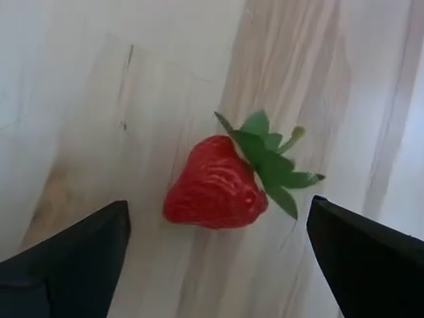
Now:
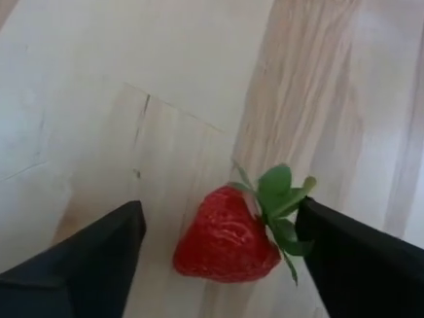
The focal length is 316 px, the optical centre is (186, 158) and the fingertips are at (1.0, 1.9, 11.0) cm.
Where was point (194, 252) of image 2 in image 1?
[185, 198]
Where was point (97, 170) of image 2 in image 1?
[83, 124]
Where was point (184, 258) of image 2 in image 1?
[174, 205]
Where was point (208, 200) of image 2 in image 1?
[197, 149]
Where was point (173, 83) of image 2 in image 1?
[157, 33]
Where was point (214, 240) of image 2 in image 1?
[204, 186]
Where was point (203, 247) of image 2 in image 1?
[193, 193]
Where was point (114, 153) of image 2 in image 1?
[99, 106]
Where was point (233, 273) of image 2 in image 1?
[223, 219]
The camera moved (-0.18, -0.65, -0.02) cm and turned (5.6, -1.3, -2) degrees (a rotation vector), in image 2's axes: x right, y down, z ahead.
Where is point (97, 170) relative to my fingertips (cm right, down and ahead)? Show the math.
Match in image 1: (83, 124)
Lens distortion: small
Without the rotation = (83, 124) rotated by (-5.6, 1.3, 2) degrees = (92, 152)
Shift in y = 152 - 170 = -18 px
Pixels from centre = 152 - 158 = -6 px
Depth = (focal length * move down - pixels from centre * move ahead) / shift = (316 * (-0.65) - (-6) * (-0.02)) / (-18) = (-205.4 - 0.12) / (-18) = -205.52 / (-18) = 11.4 cm
Right of the camera = (x - centre x) * depth / focal length = (97 - 186) * 11.4 / 316 = -3.2 cm
Down from the camera = (y - centre y) * depth / focal length = (170 - 158) * 11.4 / 316 = 0.4 cm
Offset = (right, down, depth) - fingertips = (-3.2, 0.4, 11.4) - (1.0, 1.9, 11.0) = (-4.2, -1.5, 0.4) cm
Would the fingertips close on that exact spot? maybe
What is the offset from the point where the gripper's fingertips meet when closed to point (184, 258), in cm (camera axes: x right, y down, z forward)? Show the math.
Match in image 1: (174, 205)
Lens distortion: small
Without the rotation = (174, 205) rotated by (-5.6, 1.3, 2) degrees = (179, 237)
Shift in y = 237 - 258 = -21 px
Pixels from centre = 237 - 158 = 79 px
Depth = (focal length * move down - pixels from centre * move ahead) / shift = (316 * (-0.65) - 79 * (-0.02)) / (-21) = (-205.4 - (-1.58)) / (-21) = -203.82 / (-21) = 9.7 cm
Right of the camera = (x - centre x) * depth / focal length = (184 - 186) * 9.7 / 316 = -0.1 cm
Down from the camera = (y - centre y) * depth / focal length = (258 - 158) * 9.7 / 316 = 3.1 cm
Offset = (right, down, depth) - fingertips = (-0.1, 3.1, 9.7) - (1.0, 1.9, 11.0) = (-1.1, 1.2, -1.3) cm
Would the fingertips close on that exact spot? yes
